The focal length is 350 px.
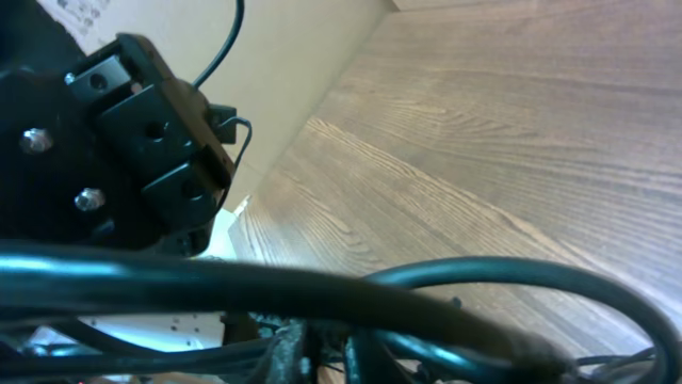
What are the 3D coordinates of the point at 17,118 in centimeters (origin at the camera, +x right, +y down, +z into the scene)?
(-8.9, -2.0, 9.5)

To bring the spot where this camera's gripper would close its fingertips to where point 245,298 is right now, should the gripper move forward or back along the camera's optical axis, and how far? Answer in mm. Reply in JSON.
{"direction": "back", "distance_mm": 34}

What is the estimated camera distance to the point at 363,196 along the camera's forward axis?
2.238 ft

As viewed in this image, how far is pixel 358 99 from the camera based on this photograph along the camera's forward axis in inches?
35.19

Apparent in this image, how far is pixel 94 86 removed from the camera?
116 millimetres

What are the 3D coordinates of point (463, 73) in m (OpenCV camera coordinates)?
(0.240, -0.225, 0.665)

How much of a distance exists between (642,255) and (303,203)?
622 millimetres

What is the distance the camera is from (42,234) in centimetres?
10.5

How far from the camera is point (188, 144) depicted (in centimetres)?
12.3

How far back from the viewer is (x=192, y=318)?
1.461 feet

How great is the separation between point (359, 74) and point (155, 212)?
91.4 cm

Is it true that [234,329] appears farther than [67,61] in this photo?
Yes

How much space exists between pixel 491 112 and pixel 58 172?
0.582 metres

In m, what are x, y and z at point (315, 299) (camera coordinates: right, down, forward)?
(-0.004, 0.020, 0.064)

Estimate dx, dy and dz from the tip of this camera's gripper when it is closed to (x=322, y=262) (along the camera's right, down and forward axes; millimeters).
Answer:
(-30, 105, 573)

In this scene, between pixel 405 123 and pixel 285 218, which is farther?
pixel 285 218

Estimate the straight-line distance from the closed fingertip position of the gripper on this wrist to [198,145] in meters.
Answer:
0.078

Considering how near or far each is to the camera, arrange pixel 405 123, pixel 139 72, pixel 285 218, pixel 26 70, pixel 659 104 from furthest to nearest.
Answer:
pixel 285 218 > pixel 405 123 > pixel 659 104 > pixel 139 72 > pixel 26 70

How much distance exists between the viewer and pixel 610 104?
43.5 cm

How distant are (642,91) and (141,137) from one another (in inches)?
21.19

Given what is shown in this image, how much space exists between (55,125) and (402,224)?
51.7 centimetres

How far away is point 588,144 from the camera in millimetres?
429

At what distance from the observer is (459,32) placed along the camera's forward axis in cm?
73.8

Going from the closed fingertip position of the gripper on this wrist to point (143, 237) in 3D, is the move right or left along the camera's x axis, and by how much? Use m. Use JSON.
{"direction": "left", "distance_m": 0.065}

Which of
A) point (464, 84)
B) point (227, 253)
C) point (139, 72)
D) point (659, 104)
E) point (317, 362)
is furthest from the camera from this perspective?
point (227, 253)

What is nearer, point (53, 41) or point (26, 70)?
point (26, 70)

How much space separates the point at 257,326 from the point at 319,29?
31.91 inches
